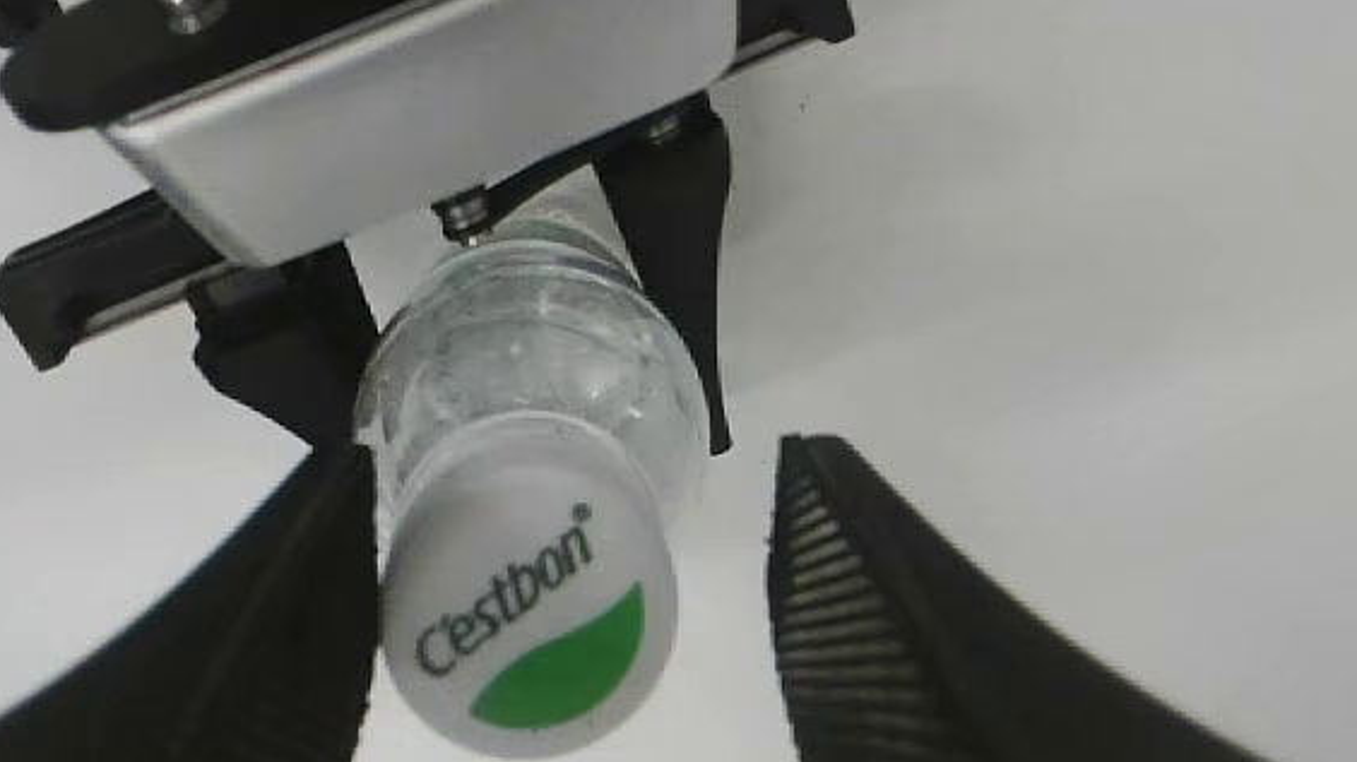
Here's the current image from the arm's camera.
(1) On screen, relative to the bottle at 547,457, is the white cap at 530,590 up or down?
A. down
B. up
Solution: A
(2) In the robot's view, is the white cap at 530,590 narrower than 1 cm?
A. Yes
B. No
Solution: B
